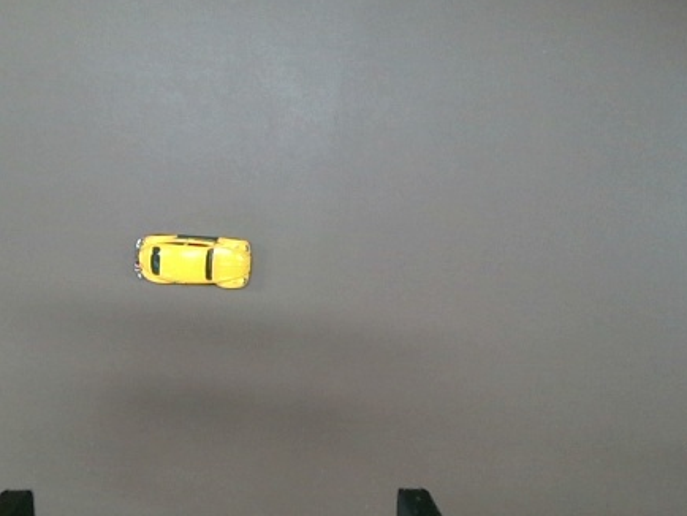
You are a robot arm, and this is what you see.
Prompt: Left or right: where is the car relative to the jaws? Tell me briefly.
Response: From what I can see, left.

Prompt: How far must the end effector move forward until its tips are level with the car? Give it in cm. Tell me briefly.
Response: Estimated 40.4 cm.

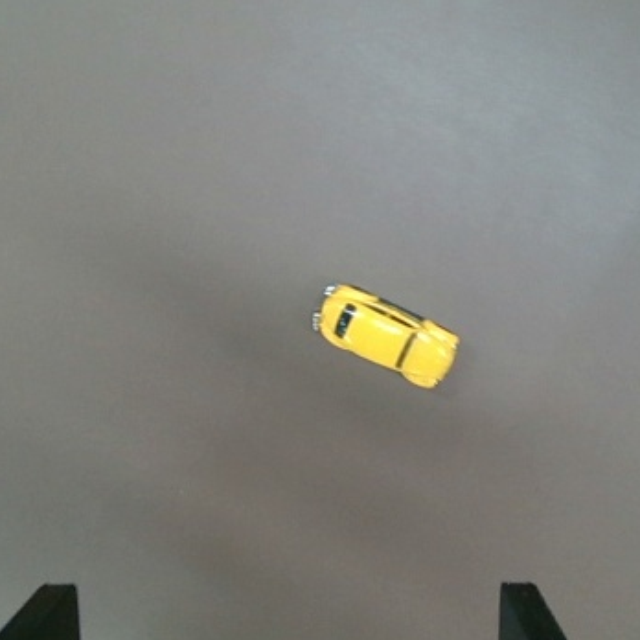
Prompt: Left or right: where is the car relative to the jaws? Tell me briefly.
Response: From what I can see, right.

Prompt: How far must the end effector move forward until its tips are level with the car? Give it in cm. Tell me briefly.
Response: Estimated 35.9 cm.

